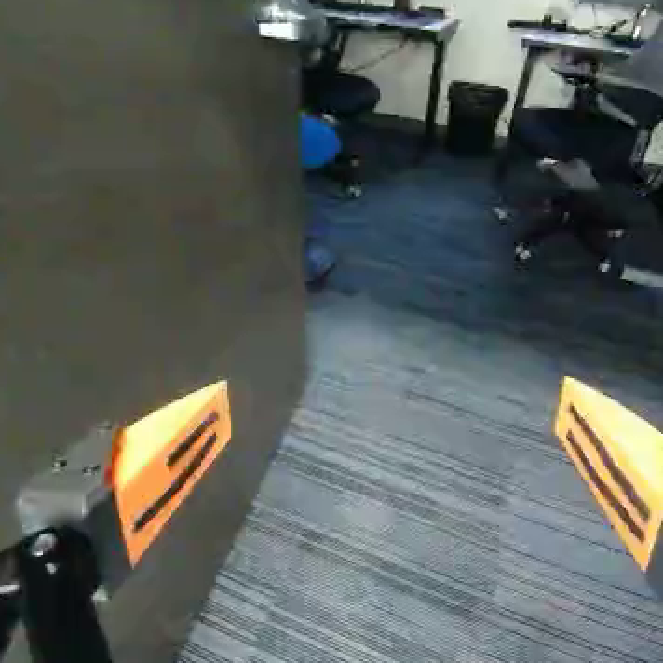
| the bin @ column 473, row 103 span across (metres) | 0.30 |
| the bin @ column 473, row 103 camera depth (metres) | 2.78 |
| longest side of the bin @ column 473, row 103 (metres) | 0.43 |
